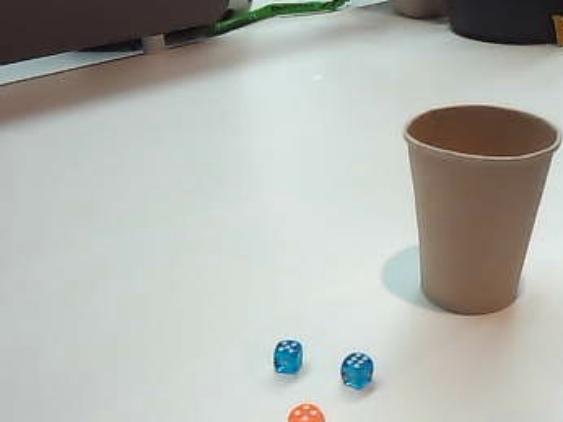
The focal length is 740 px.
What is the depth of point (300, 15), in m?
0.97
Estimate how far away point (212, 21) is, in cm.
84.5
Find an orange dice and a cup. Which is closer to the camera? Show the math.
Orange dice: pixel (306, 421), depth ≈ 30.4 cm
Cup: pixel (469, 237), depth ≈ 36.1 cm
Compare the depths: 30.4 < 36.1
Closer to the camera: orange dice
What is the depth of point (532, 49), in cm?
83.3
